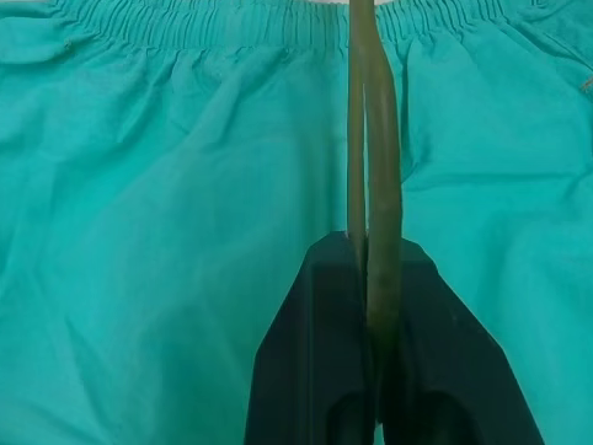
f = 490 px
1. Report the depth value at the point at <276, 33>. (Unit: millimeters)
197
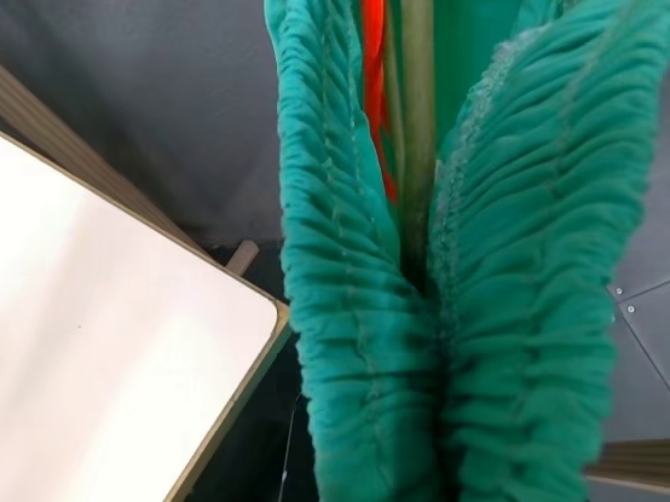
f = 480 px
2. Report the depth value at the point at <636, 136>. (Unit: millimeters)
61
